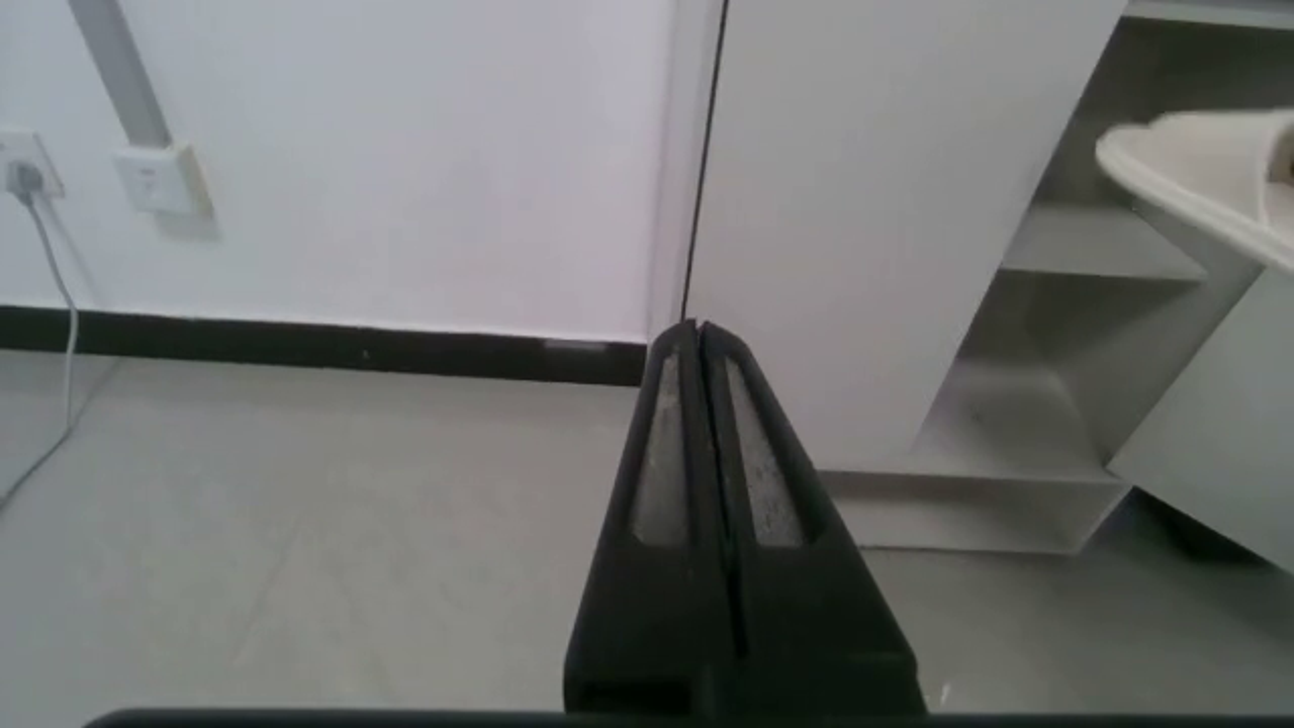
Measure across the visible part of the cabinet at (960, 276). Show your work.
Physical span ≈ 37.7 cm
Endpoints: (694, 276), (1256, 276)
Apparent span = 1256 - 694 = 562 px
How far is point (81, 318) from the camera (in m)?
0.662
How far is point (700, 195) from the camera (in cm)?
38.1
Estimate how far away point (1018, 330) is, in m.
0.673
